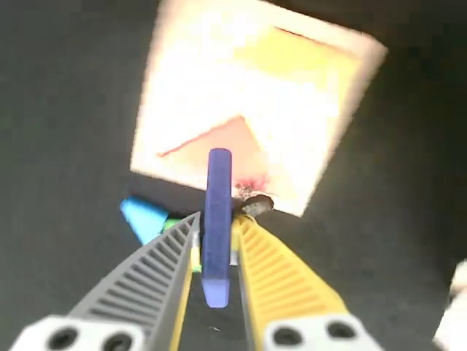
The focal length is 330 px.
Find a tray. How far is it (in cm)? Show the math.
Position in the image: (176, 110)
Opposite edges: (145, 72), (346, 126)
Size in the image = √((346 - 145)² + (126 - 72)²) = 208 px
Real size ≈ 13.0 cm
Depth = focal length × real size / size in the image = 330 × 13.0 / 208 = 20.6 cm
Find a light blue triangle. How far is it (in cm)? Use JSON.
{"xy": [142, 216], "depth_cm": 24.5}
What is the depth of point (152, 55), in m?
0.20
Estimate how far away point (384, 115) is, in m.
0.20
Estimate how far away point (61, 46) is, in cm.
21.0
